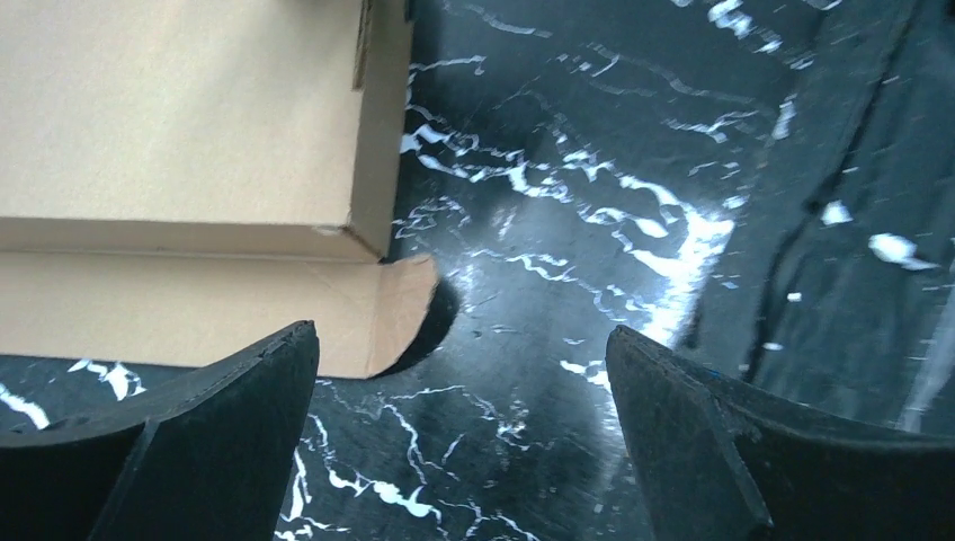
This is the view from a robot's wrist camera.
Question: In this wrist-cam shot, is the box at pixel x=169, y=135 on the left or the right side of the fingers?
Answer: Left.

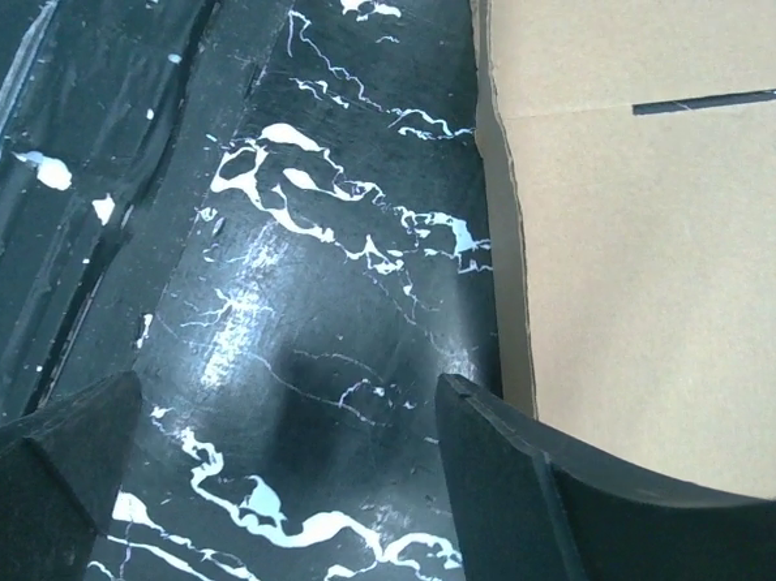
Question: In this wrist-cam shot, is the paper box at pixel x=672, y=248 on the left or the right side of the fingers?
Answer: Right.

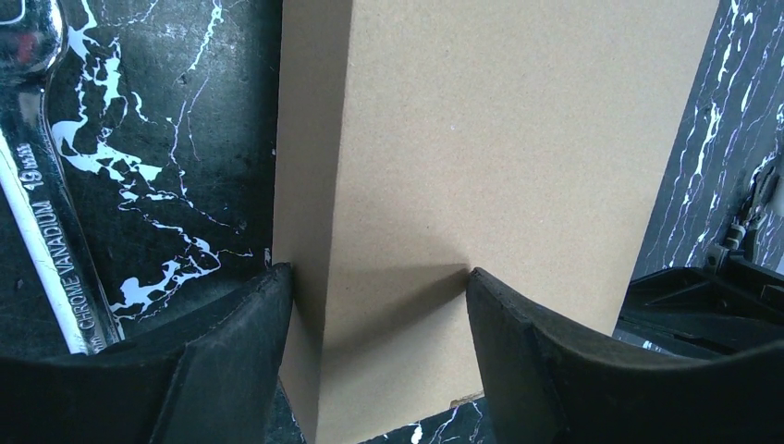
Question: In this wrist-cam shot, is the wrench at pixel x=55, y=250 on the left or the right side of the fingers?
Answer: Left.

